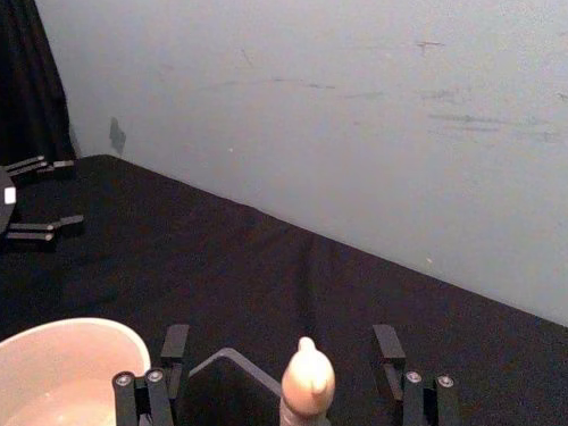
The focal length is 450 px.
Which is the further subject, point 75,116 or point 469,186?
point 75,116

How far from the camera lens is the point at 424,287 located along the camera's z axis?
43.0 cm

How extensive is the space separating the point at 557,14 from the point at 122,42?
0.61m

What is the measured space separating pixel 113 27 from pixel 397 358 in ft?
2.35

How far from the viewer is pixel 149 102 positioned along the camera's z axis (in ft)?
2.32

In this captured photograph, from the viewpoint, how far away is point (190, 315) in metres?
0.42

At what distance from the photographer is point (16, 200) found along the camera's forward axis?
1.222 feet

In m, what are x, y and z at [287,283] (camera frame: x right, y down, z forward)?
(0.003, 0.071, 0.456)

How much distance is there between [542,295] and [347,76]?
10.28 inches

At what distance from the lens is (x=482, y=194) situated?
1.285ft

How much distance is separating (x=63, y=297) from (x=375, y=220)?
1.124 feet

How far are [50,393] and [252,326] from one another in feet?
0.55

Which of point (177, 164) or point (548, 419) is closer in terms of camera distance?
point (548, 419)

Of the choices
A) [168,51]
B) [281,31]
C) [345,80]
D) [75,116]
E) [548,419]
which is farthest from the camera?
[75,116]

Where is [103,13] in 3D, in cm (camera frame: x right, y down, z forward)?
(-29.1, -32.4, 69.5)

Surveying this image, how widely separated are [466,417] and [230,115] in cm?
42.7

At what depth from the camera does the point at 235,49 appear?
0.53 m

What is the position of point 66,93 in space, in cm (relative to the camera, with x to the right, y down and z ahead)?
(-46.8, -25.6, 92.5)

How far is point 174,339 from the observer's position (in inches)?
5.88

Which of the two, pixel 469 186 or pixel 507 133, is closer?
pixel 507 133

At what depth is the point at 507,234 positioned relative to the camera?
390mm

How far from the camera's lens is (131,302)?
450 mm

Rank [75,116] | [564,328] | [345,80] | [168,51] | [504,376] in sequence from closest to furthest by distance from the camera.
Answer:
[504,376] < [564,328] < [345,80] < [168,51] < [75,116]
